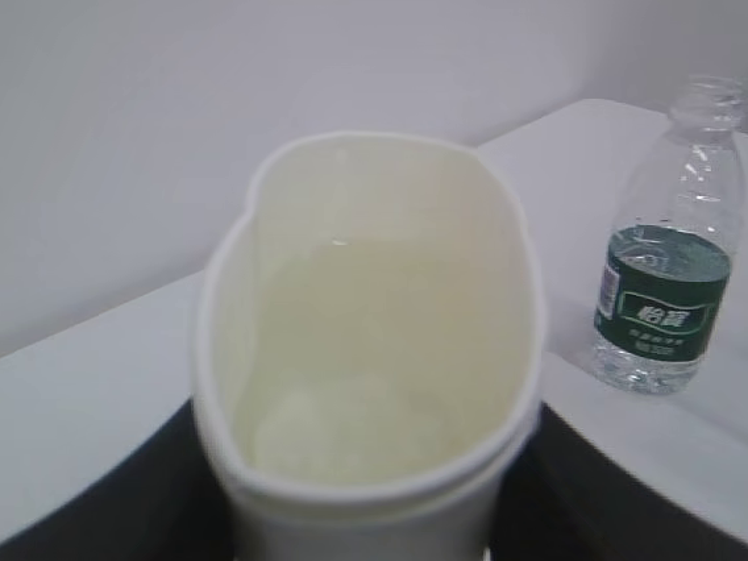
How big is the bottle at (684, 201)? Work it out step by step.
Actual span ≈ 17.7 cm
Edges: (634, 390), (717, 78)
Span in pixels = √((717 - 634)² + (390 - 78)²) = 323 px
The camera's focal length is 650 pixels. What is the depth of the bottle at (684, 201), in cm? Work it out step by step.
Depth = focal length · actual span / span in pixels = 650 · 17.7 / 323 = 35.6 cm
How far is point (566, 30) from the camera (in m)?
0.707
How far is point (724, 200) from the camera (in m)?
0.319
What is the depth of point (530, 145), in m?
0.688
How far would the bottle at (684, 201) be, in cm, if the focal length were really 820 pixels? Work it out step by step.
Depth = focal length · actual span / span in pixels = 820 · 17.7 / 323 = 44.9 cm
